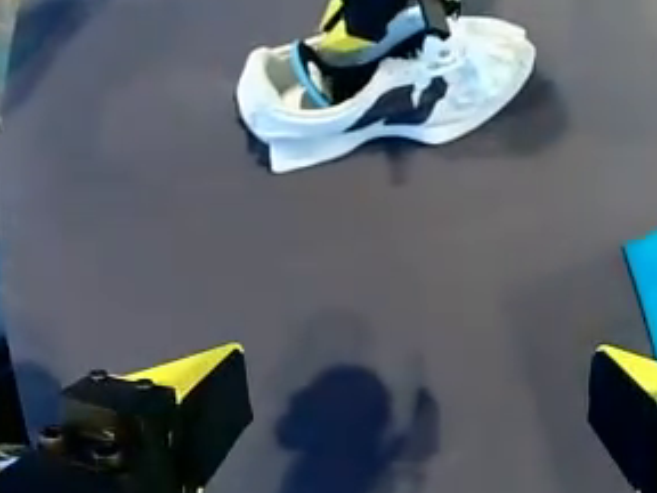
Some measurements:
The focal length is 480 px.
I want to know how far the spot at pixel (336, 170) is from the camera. 44.7cm
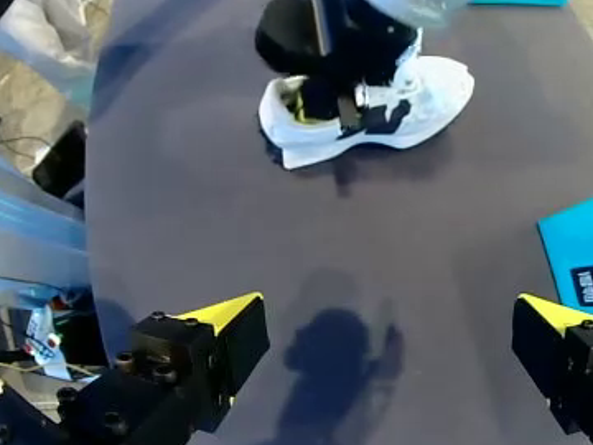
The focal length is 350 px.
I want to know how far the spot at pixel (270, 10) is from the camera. 23.2cm
